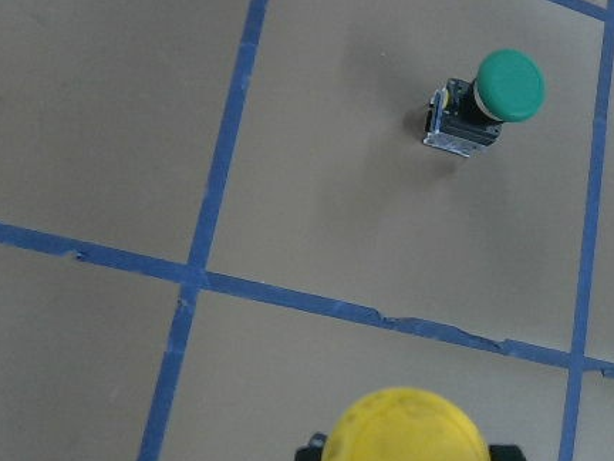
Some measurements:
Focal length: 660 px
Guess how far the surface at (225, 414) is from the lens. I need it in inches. 14 inches.
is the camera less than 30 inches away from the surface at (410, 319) Yes.
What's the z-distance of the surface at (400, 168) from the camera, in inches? 15 inches.
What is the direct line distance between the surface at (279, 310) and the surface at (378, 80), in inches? 6 inches.
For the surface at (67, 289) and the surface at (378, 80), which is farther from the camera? The surface at (378, 80).
